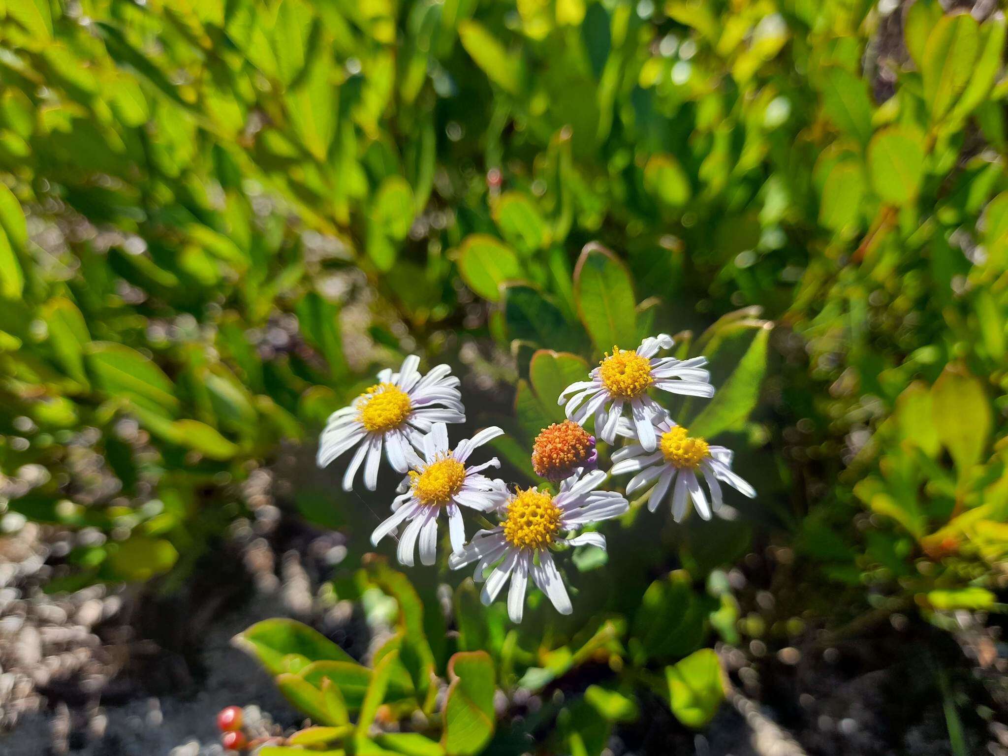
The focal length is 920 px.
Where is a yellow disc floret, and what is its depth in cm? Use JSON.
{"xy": [531, 519], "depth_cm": 12.7}
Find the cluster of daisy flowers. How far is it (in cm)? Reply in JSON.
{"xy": [556, 460], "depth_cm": 12.6}
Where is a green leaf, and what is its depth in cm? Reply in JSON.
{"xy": [288, 643], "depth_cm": 15.0}
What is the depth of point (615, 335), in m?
0.139
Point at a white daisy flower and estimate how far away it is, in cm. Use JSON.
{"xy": [536, 538], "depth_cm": 12.8}
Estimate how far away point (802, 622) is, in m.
0.182
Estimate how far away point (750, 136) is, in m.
0.185
